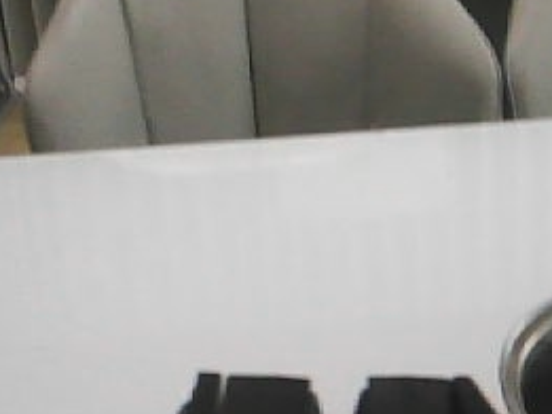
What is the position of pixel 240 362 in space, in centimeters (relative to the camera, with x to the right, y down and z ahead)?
(-1.8, 7.9, 53.2)

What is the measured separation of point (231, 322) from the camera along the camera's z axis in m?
0.575

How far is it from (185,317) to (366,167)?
0.264 metres

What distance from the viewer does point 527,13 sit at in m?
1.096

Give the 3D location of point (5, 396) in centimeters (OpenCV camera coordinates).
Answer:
(-13.2, 9.3, 51.9)

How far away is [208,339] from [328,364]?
71 mm

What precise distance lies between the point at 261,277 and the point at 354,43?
55.3 cm

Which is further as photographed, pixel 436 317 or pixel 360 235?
pixel 360 235

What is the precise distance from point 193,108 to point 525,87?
356 millimetres

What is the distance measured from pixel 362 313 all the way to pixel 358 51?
59.7 centimetres

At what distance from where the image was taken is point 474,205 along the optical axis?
28.13 inches

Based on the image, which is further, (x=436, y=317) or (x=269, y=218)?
(x=269, y=218)

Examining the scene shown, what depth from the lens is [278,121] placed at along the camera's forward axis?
1165 mm

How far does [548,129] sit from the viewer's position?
855 millimetres

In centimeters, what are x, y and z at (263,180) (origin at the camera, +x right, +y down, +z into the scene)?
(-0.9, -2.0, 78.3)

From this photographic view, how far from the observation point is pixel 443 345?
538 millimetres

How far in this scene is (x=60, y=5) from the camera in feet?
3.553

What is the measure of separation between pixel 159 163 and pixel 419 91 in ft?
1.214

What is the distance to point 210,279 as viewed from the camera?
629 millimetres

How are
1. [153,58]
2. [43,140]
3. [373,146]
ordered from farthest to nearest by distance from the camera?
[153,58] > [43,140] > [373,146]

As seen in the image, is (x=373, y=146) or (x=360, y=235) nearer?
(x=360, y=235)

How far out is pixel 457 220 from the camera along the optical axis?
0.693 meters

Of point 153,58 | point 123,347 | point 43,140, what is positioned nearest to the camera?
point 123,347
